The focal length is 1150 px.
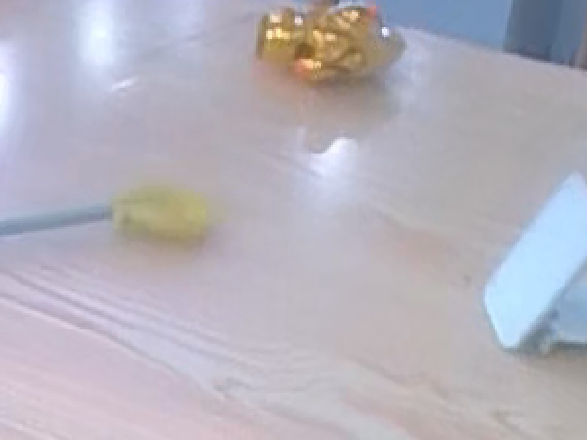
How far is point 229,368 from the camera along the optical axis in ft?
2.275

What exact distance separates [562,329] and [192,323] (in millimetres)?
235

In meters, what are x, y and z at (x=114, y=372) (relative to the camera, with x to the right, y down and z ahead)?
(-0.108, 0.093, 0.707)

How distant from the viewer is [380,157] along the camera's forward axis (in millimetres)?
978

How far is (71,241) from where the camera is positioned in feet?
2.639

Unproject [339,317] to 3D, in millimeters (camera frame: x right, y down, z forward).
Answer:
(30, 63, 743)

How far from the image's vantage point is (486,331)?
2.421ft

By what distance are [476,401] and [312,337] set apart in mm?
111

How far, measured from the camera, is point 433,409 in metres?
0.676

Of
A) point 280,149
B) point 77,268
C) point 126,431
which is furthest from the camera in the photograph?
point 280,149

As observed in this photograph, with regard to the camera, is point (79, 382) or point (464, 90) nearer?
point (79, 382)

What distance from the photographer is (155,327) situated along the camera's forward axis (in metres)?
0.738

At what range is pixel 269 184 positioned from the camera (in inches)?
37.94

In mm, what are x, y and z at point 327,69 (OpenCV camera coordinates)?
(30, -131, 1007)

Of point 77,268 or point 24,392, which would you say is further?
point 77,268

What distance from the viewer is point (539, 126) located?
959 millimetres

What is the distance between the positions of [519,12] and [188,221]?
1449mm

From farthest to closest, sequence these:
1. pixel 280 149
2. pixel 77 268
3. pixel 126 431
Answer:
pixel 280 149 → pixel 77 268 → pixel 126 431

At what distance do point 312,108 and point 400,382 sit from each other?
0.356 m

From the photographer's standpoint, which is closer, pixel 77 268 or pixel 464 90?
pixel 77 268

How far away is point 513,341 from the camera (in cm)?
72.2

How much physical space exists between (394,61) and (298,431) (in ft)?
1.442

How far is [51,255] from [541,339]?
33.2 centimetres
